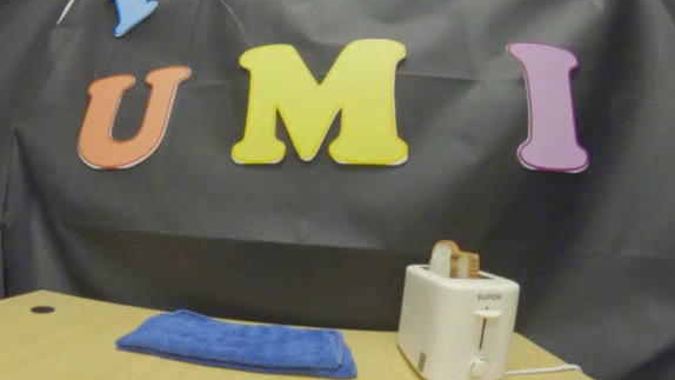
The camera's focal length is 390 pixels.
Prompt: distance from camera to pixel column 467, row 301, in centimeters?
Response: Approximately 43.9 centimeters

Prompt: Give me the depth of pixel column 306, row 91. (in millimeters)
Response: Approximately 740 millimeters

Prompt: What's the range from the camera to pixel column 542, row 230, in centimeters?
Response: Approximately 64.2 centimeters

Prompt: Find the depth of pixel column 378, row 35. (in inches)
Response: Approximately 29.1 inches

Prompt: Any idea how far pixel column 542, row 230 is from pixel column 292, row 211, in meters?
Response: Approximately 0.483 meters

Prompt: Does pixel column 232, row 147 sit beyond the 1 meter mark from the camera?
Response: No

